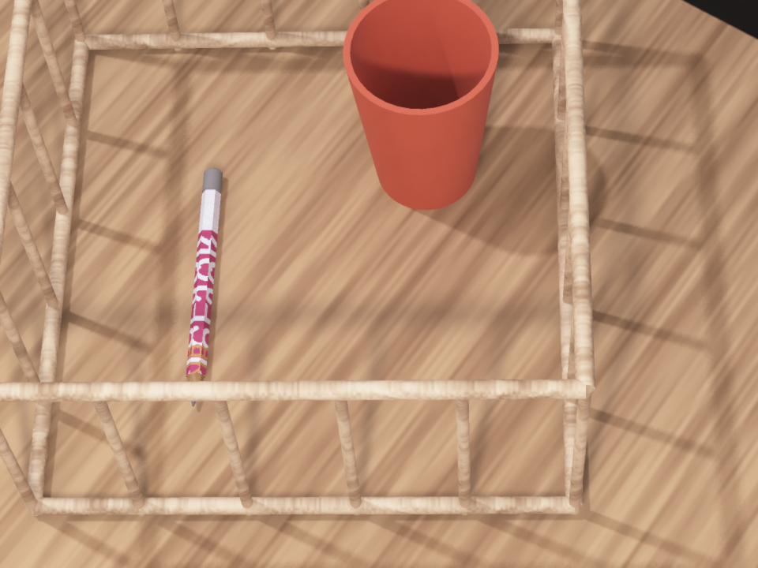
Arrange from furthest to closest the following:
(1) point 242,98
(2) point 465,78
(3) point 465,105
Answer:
1. (1) point 242,98
2. (2) point 465,78
3. (3) point 465,105

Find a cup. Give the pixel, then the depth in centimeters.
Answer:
(422, 75), 93.0 centimeters

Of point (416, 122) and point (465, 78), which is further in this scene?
point (465, 78)

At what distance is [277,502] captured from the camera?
867 millimetres

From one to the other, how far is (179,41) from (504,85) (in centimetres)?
15.8

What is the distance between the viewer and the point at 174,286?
0.930 metres

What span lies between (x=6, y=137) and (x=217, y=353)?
5.80 inches

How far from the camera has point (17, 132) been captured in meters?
0.974

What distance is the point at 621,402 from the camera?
35.09 inches

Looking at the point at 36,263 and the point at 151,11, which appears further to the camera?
the point at 151,11

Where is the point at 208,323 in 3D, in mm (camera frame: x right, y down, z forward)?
(-76, 18, 914)

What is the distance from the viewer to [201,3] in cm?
100.6

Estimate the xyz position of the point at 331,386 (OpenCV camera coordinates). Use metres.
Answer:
(-0.018, 0.038, 0.766)

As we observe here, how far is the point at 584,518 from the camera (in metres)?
0.866

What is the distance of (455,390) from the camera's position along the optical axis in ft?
2.504

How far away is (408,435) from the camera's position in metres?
0.888

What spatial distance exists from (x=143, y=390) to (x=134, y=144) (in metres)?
0.227

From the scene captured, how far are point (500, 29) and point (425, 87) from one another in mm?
65
